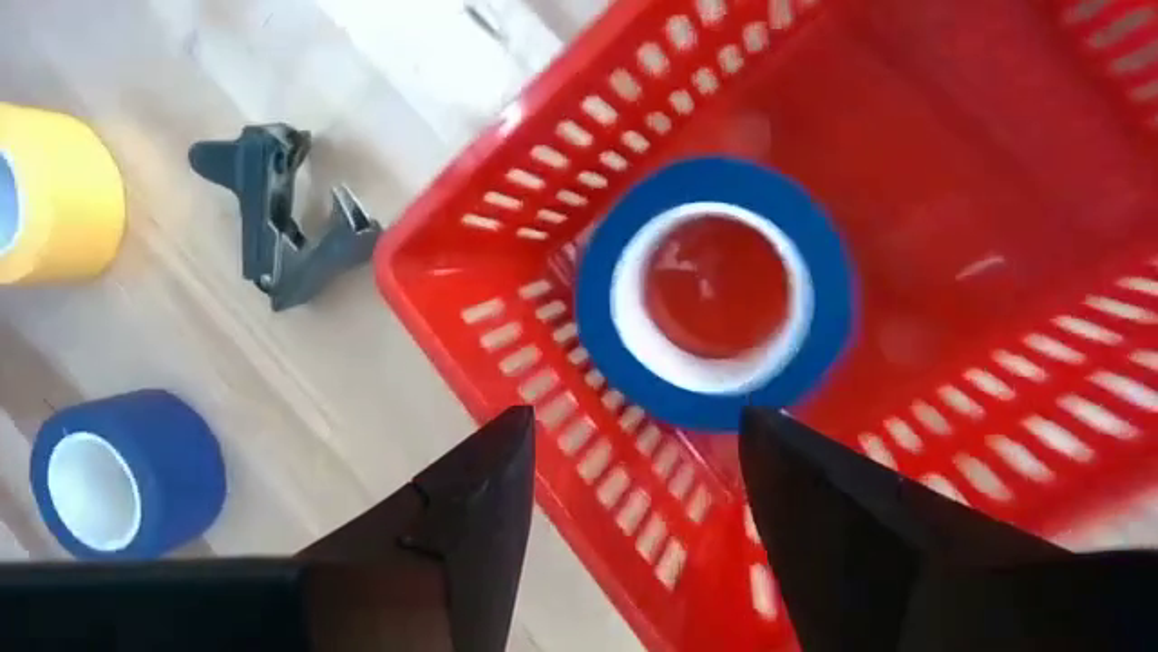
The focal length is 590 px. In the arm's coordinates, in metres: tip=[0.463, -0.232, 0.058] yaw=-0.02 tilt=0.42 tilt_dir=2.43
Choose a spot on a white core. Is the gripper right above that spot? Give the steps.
White core: pixel (713, 297)
Spot straight below the gripper: (665, 403)
Offset right in the image ≈ 0.007 m
Offset up in the image ≈ 0.022 m
Image right, in the arm's axes = (cos(yaw), sin(yaw)) = (cos(-0.02), sin(-0.02)) = (1.000, -0.020)
Image up, in the arm's axes = (-sin(yaw), cos(yaw)) = (0.020, 1.000)
Move = offset right * image right + offset up * image up = 0.007 * (1.000, -0.020) + 0.022 * (0.020, 1.000) = (0.007, 0.022) m
New position = tip + move = (0.463, -0.232) + (0.007, 0.022) = (0.470, -0.210) m
Distance to move = sqrt(0.007^2 + 0.022^2) = 0.023 m
Lined up (within 0.02 m)? 0.023 >= 0.02, so no
